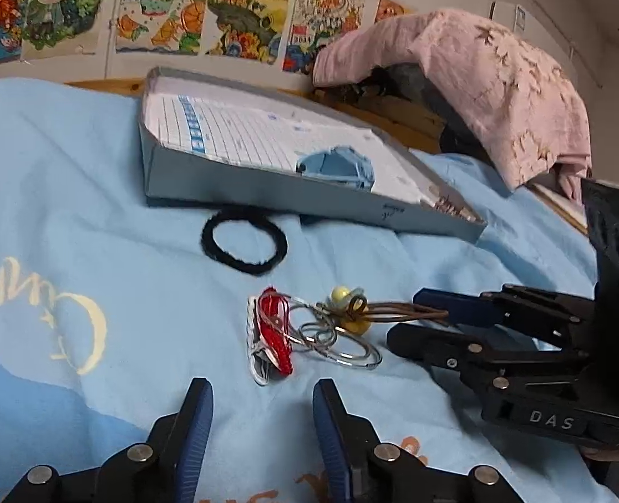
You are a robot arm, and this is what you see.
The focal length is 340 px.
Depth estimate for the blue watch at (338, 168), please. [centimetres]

26.4 cm or so.

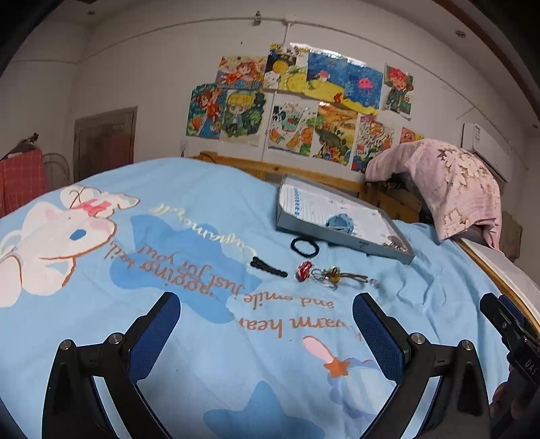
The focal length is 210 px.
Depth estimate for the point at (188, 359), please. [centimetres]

14.3 cm or so.

